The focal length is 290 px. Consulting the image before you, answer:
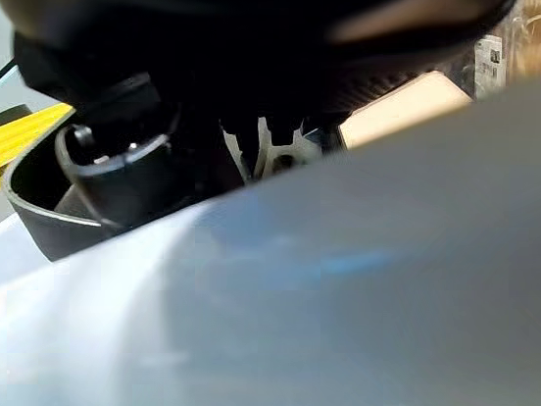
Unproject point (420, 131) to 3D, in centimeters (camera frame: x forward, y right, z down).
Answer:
(9.7, 4.7, -2.2)

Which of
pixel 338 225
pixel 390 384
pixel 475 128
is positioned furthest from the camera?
pixel 475 128

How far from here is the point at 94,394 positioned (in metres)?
0.050

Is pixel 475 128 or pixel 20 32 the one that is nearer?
pixel 20 32

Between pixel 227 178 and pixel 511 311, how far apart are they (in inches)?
2.25

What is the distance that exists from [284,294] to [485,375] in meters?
0.032

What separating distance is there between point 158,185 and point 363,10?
0.047m

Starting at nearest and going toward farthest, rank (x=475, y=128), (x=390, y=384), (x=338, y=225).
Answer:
(x=390, y=384) < (x=338, y=225) < (x=475, y=128)

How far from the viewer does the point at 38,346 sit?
0.059 meters

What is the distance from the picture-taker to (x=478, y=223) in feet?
0.200

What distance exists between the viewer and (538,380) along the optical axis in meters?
0.041

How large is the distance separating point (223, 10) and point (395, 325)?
0.054 m

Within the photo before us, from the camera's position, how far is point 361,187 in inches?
2.78

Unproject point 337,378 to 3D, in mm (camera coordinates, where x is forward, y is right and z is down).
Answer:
(45, 11, 28)

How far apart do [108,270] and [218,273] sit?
2.6 centimetres

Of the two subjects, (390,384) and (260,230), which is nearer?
(390,384)

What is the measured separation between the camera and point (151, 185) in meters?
0.061

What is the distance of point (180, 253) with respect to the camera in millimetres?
65

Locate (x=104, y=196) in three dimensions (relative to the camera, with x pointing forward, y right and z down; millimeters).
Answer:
(61, -35, -1)

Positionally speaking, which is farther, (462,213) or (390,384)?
(462,213)

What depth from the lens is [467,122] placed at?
0.329ft

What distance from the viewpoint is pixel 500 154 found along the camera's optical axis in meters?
0.080

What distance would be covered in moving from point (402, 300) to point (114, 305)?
58 mm
